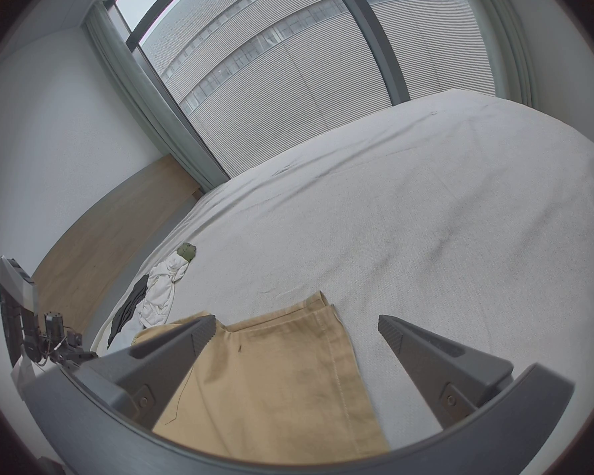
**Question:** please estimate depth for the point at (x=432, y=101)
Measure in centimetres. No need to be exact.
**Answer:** 50 centimetres

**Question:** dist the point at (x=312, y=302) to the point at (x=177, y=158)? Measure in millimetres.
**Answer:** 1493 millimetres

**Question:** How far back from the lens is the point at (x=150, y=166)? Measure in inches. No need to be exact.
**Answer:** 38 inches

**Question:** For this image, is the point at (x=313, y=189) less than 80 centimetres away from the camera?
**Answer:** yes

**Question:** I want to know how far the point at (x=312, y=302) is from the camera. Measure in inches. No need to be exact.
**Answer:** 7 inches

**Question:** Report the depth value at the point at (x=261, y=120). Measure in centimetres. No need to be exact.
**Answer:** 100 centimetres

